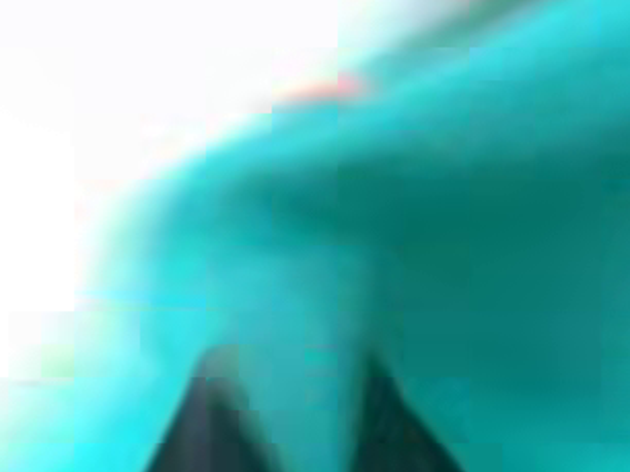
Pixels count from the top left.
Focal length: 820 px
<question>How far away from the viewer does point x=311, y=421 sit?</question>
<answer>0.077 m</answer>
<question>How far away from the viewer does point x=178, y=435 sit?</question>
<answer>0.072 m</answer>
<question>How far away from the viewer does point x=182, y=413 sit?</question>
<answer>0.075 m</answer>
<question>How far away from the viewer does point x=173, y=446 sit?</question>
<answer>0.071 m</answer>
<question>Measure how far point x=173, y=446 and point x=182, y=413 are from each other.</question>
<answer>0.004 m</answer>
